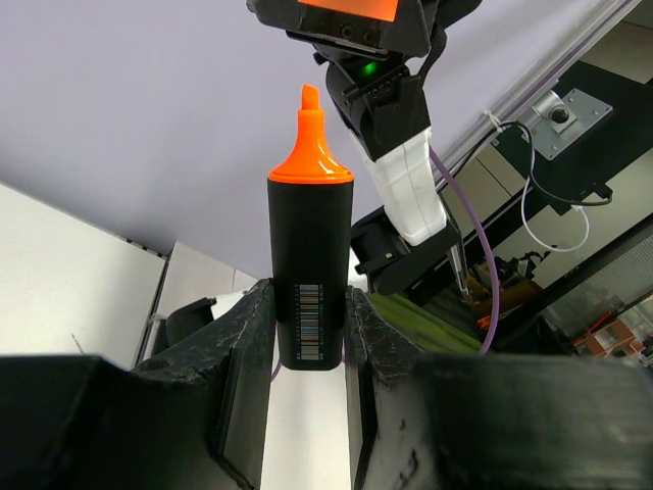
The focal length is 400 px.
[INFO] viewer distance to the spot at (x=552, y=135): 0.668 metres
[INFO] distance camera to the spot at (x=470, y=143): 0.692 metres
[INFO] the spot at (x=318, y=172) camera depth: 0.122 metres
